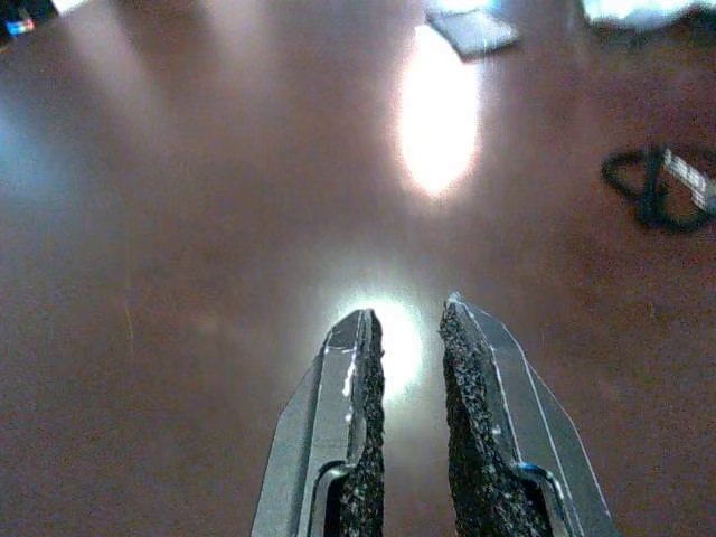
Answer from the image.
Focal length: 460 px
**The spot at pixel [246, 382] vs the spot at pixel [374, 192]: is the first one nearer the camera? True or false?**
true

**Tell me which of the spot at pixel [377, 227] and the spot at pixel [246, 171] sits nearer to the lens. Use a full sentence.**
Of the spot at pixel [377, 227] and the spot at pixel [246, 171], the camera is closer to the spot at pixel [377, 227].

**Which is closer: the spot at pixel [490, 355], the spot at pixel [179, 348]? Use a full sentence.**
In the comparison between the spot at pixel [490, 355] and the spot at pixel [179, 348], the closer to the camera is the spot at pixel [490, 355].

**Report the depth value at the spot at pixel [378, 352]. Use a full sentence.**
Measured from the camera, the spot at pixel [378, 352] is 4.0 inches away.

**what's the real distance the spot at pixel [378, 352] to the spot at pixel [377, 227]
Use a full sentence.**
A string stretched from the spot at pixel [378, 352] to the spot at pixel [377, 227] would measure 5.2 inches.

